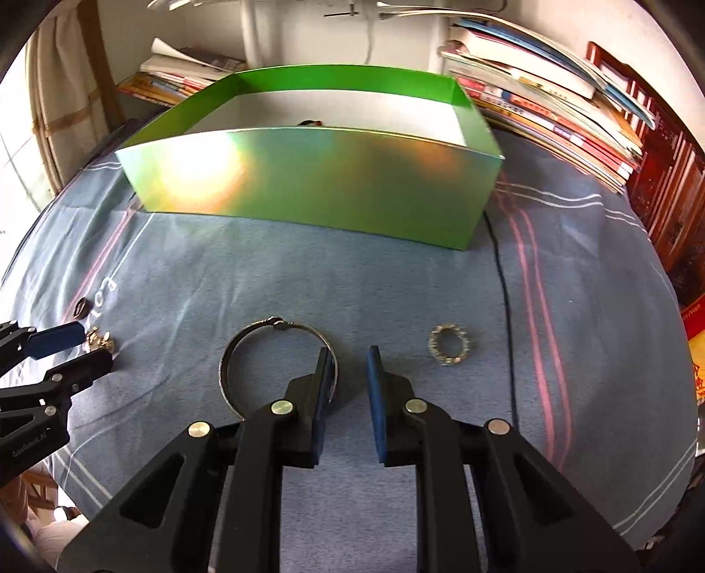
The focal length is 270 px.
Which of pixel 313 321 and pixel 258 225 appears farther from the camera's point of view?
pixel 258 225

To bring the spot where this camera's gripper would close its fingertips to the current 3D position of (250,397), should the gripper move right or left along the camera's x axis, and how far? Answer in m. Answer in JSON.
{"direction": "left", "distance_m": 0.049}

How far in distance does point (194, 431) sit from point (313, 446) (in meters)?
0.035

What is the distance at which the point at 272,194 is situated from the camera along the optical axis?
0.525 ft

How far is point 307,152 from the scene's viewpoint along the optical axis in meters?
0.129

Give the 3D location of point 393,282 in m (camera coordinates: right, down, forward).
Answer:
(0.026, -0.003, 0.155)

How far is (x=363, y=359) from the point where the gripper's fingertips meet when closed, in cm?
0.6

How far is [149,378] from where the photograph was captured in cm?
11.9

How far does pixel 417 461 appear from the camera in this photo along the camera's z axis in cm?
6.2

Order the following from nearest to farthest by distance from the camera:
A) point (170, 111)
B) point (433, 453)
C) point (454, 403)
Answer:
1. point (433, 453)
2. point (454, 403)
3. point (170, 111)

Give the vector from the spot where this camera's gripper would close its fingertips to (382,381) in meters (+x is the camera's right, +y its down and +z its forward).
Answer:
(0.011, -0.002, -0.036)

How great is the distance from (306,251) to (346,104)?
0.217 meters

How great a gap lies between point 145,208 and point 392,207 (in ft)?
0.723

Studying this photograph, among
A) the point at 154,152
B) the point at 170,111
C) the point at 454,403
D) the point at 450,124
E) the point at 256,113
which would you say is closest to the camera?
the point at 454,403

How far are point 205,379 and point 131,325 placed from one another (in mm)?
75

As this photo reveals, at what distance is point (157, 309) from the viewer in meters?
0.144

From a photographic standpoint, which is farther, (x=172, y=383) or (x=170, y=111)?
(x=170, y=111)

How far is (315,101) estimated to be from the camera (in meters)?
0.269

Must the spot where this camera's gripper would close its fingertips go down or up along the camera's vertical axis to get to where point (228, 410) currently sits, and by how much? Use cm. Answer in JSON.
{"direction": "down", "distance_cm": 2.4}

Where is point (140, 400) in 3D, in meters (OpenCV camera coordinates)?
(-0.118, 0.065, 0.110)

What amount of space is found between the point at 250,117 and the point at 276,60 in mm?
288

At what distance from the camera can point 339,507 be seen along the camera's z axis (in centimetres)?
8.9

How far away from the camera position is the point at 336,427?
0.364 feet

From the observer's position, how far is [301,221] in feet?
0.579

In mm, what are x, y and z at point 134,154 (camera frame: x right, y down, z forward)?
(-162, -100, 138)

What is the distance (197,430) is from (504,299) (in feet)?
0.543

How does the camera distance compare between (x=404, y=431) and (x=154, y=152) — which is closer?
(x=404, y=431)
